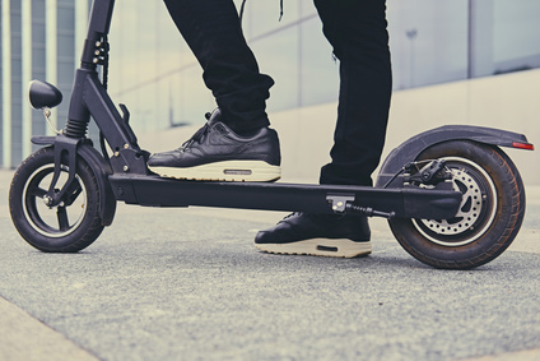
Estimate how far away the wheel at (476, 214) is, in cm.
149.0
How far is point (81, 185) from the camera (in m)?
1.785
